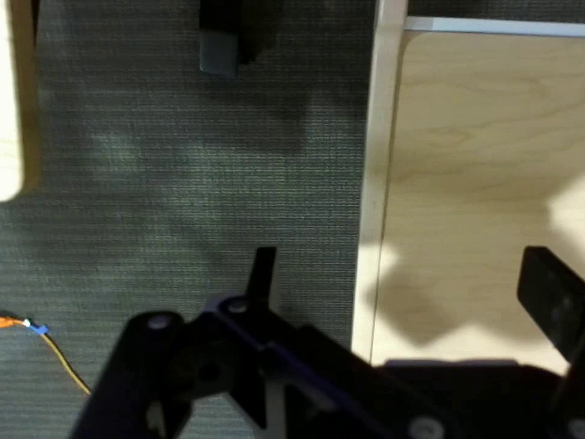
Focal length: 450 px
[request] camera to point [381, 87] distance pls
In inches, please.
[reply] Roughly 11.8 inches.
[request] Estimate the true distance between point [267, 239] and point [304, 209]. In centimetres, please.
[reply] Roughly 12.7 centimetres.
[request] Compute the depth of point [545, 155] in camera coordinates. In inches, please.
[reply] Roughly 12.8 inches.
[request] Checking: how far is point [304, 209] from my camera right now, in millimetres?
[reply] Roughly 1108 millimetres.
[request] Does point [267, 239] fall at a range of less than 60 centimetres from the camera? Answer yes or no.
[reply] No.
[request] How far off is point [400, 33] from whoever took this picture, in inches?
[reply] Roughly 11.3 inches.
